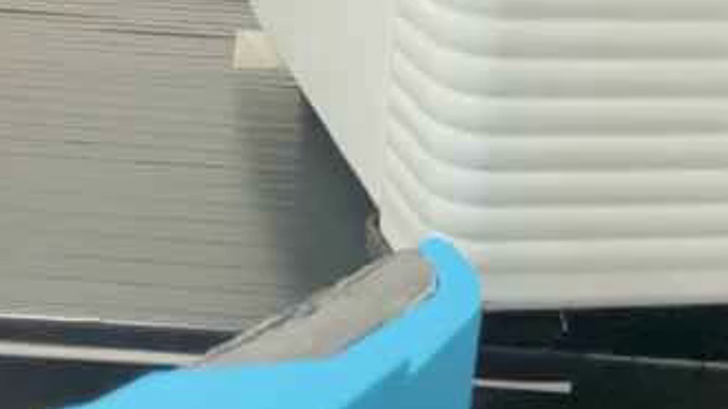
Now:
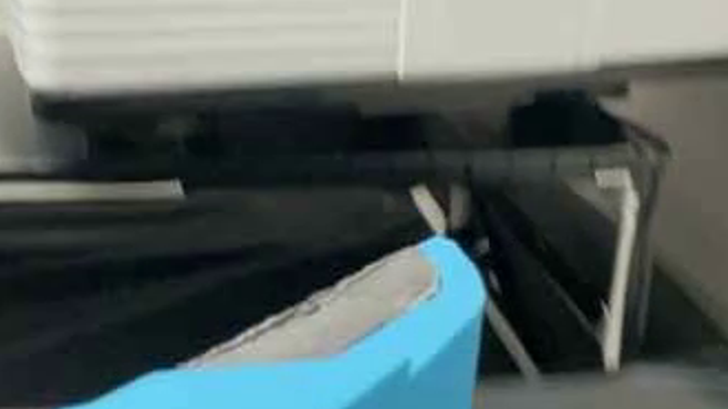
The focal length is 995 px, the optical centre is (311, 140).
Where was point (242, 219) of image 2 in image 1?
hidden
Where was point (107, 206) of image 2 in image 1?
hidden
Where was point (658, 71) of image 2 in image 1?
out of view
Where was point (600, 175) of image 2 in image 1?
out of view
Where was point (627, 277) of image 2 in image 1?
out of view
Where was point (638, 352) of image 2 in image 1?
out of view
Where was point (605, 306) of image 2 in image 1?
out of view
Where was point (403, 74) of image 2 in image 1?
out of view
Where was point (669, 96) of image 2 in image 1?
out of view
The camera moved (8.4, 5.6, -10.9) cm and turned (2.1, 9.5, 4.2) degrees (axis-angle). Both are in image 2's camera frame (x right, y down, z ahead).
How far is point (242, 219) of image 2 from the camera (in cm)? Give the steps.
In image 1: hidden, so can't triangulate
Depth ~ 79.9 cm
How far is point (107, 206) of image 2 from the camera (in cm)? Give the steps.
In image 1: hidden, so can't triangulate
Depth ~ 82.8 cm
